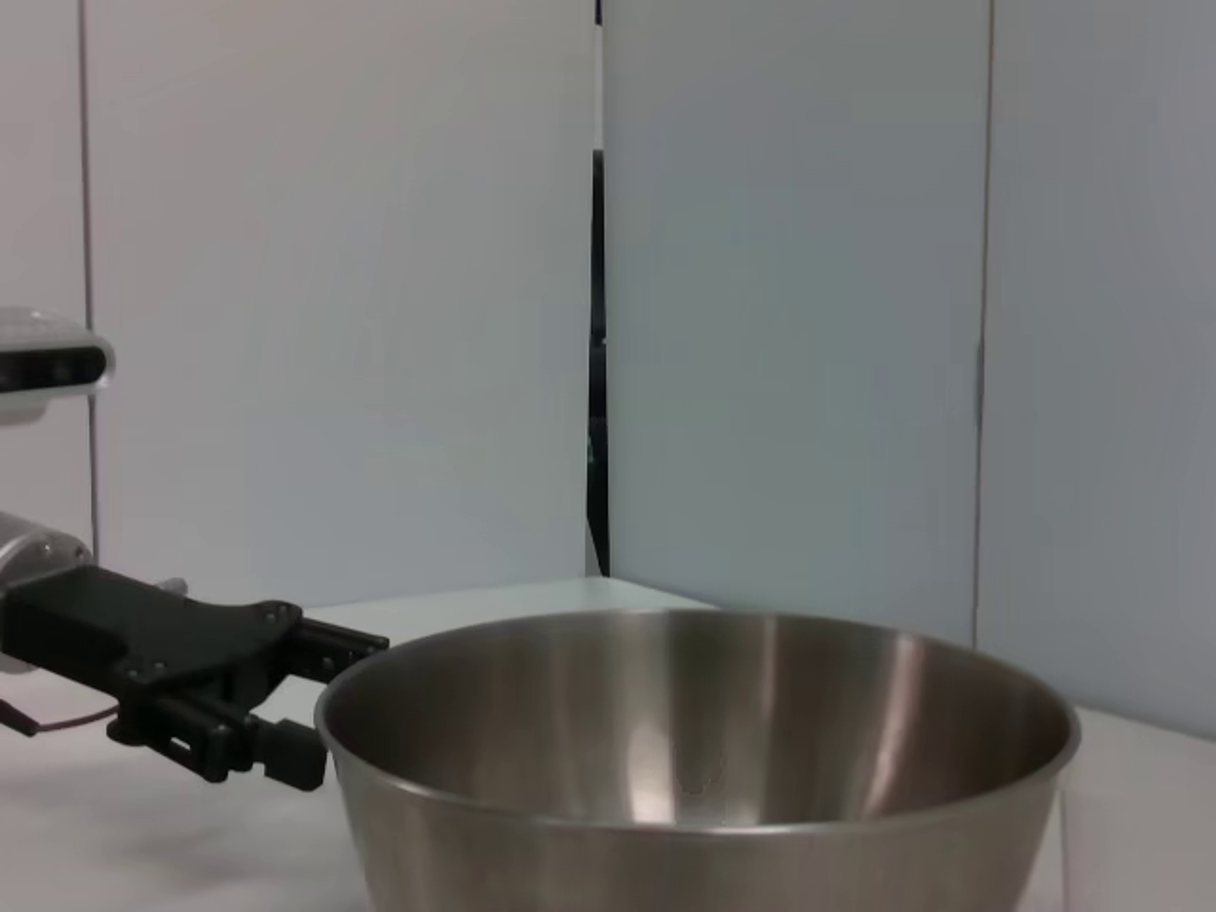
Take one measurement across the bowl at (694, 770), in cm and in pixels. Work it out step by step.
Real size: about 19.3 cm
Edge pixels: (333, 760), (1070, 760)
Size in the image = 1070 - 333 = 737 px
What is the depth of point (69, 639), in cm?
43.8
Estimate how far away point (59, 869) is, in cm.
43.0
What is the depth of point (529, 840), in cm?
26.3
